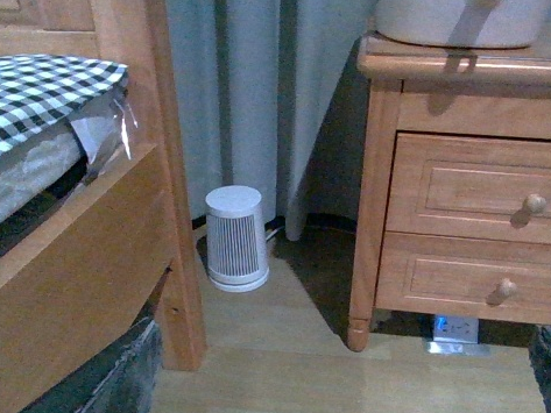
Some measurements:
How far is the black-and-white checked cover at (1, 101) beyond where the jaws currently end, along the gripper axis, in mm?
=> about 275 millimetres
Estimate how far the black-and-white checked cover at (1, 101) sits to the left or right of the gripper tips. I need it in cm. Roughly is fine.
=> left: 24 centimetres
